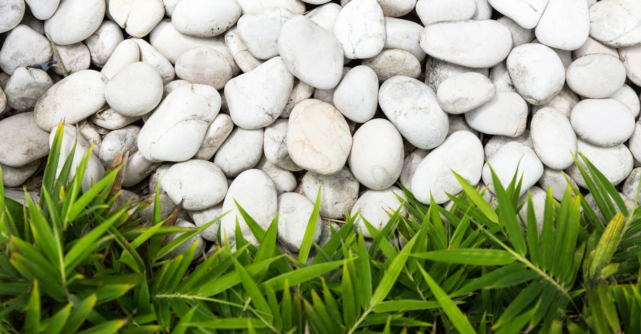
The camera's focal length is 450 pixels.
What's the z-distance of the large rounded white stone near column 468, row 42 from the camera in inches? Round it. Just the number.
16

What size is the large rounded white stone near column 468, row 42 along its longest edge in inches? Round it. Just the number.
3

